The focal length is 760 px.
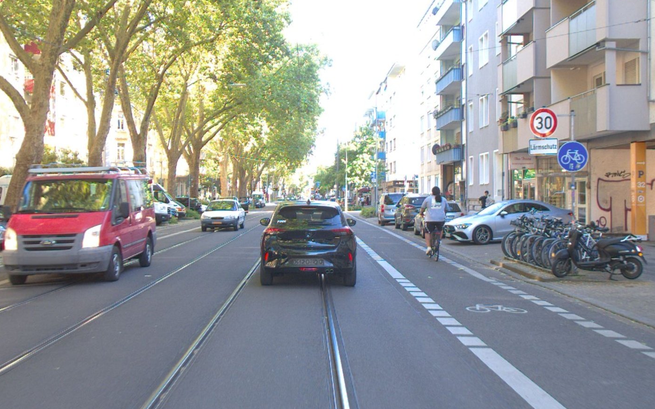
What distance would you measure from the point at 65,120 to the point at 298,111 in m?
21.4

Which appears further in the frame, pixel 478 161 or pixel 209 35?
pixel 478 161

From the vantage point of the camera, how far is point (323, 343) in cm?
801

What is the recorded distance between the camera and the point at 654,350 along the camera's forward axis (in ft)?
27.1

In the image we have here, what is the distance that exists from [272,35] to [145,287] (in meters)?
30.6

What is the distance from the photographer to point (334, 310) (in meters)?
10.0

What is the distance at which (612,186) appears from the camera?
29466 millimetres

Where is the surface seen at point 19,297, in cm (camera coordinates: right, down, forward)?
(-474, 136, 1161)

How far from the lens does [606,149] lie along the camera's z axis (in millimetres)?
29456

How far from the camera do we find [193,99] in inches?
2809

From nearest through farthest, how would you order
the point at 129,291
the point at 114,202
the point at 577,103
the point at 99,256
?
the point at 129,291
the point at 99,256
the point at 114,202
the point at 577,103

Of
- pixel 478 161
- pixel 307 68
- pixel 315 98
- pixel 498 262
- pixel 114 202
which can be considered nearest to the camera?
pixel 114 202

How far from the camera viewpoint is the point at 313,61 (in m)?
69.5

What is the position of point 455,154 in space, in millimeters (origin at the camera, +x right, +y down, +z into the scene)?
(9164, -3428, 54028)

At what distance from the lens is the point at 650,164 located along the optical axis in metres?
29.5

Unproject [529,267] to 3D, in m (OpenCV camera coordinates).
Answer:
(4.51, 1.34, 16.94)

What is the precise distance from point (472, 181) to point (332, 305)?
134 feet

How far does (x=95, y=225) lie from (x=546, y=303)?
7936 millimetres

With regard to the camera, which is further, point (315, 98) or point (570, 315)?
point (315, 98)

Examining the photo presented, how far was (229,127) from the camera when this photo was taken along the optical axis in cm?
7717

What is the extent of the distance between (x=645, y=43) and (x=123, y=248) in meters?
18.1

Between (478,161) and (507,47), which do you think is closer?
(507,47)

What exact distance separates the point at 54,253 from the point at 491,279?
849 centimetres
